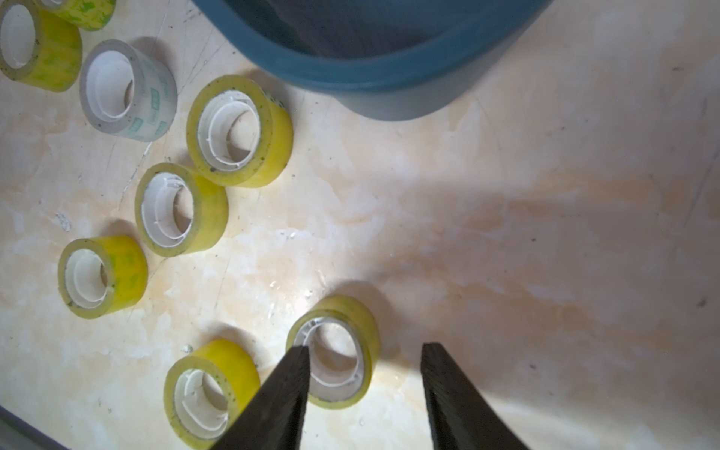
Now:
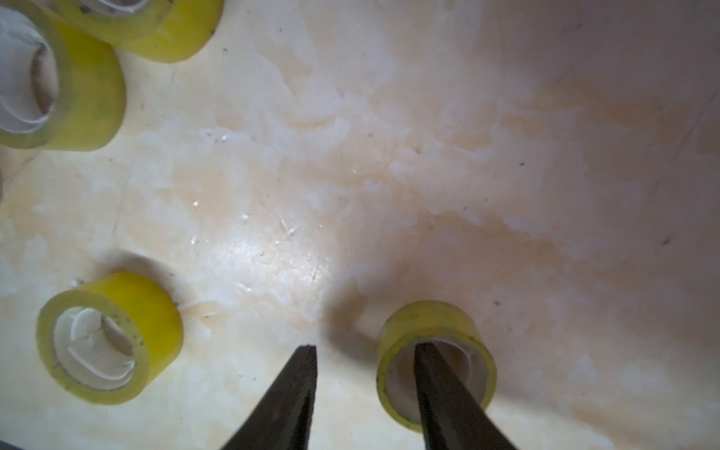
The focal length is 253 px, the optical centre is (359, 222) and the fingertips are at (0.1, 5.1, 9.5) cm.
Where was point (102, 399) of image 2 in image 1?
[203, 446]
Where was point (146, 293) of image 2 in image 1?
[236, 356]
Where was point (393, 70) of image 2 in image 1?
[414, 176]
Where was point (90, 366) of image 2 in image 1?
[195, 418]
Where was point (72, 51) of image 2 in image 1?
[202, 192]
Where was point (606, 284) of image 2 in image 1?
[645, 347]
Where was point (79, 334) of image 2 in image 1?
[189, 390]
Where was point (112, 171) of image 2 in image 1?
[216, 264]
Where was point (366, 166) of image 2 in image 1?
[399, 249]
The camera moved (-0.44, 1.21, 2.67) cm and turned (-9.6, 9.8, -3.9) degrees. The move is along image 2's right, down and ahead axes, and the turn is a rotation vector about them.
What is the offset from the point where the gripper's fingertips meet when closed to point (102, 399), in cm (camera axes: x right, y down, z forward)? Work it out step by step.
In image 1: (203, 446)
Lens distortion: small
With the camera's turn undone = (203, 446) rotated by (9.6, -9.8, 3.9) degrees = (147, 390)
Parallax in x = 147 - 102 = 45 px
Pixels from centre = 147 - 359 = -212 px
Depth = (focal length * move right - pixels from centre * move ahead) / parallax = (253 * (-0.44) - (-212) * 2.67) / 45 = (-111.32 - (-566.04)) / 45 = 454.72 / 45 = 10.1 cm
Right of the camera: about -10.3 cm
Down from the camera: about 6.6 cm
Offset = (right, down, depth) - fingertips = (-10.3, 6.6, 10.1) - (0.1, 5.1, 9.5) = (-10.4, 1.5, 0.6) cm
Between the fingers? no
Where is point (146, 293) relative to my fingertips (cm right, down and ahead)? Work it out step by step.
In image 1: (236, 356)
Lens distortion: small
With the camera's turn undone = (236, 356) rotated by (9.6, -9.8, 3.9) degrees = (181, 306)
Parallax in x = 181 - 146 = 35 px
Pixels from centre = 181 - 359 = -178 px
Depth = (focal length * move right - pixels from centre * move ahead) / parallax = (253 * (-0.44) - (-178) * 2.67) / 35 = (-111.32 - (-475.26)) / 35 = 363.94 / 35 = 10.4 cm
Right of the camera: about -8.8 cm
Down from the camera: about 2.7 cm
Offset = (right, down, depth) - fingertips = (-8.8, 2.7, 10.4) - (0.1, 5.1, 9.5) = (-8.9, -2.4, 0.9) cm
Between the fingers? no
